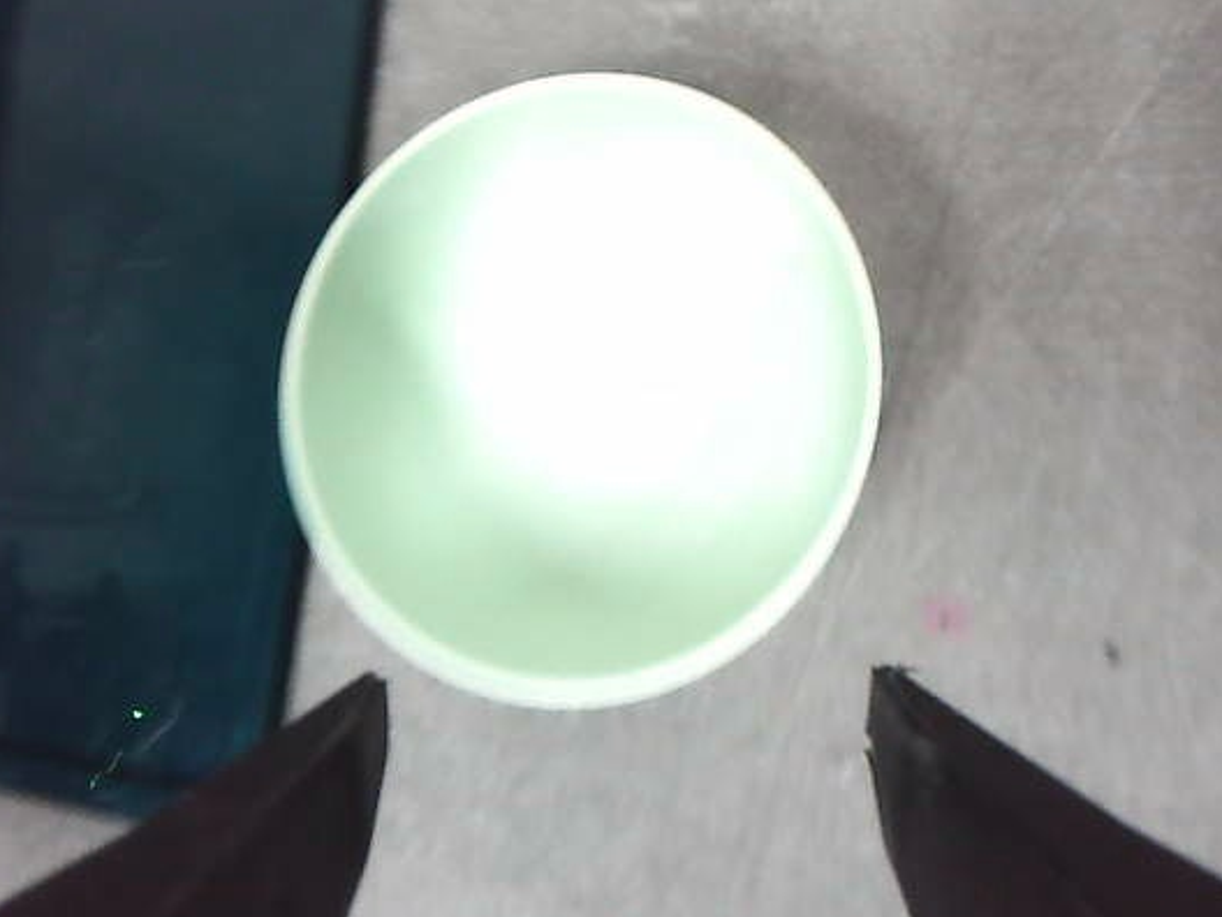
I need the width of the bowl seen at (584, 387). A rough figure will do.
I'd say 14 centimeters.
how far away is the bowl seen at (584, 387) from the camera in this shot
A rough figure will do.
Looks like 29 centimeters.
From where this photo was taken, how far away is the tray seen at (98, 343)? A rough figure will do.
That's 32 centimeters.
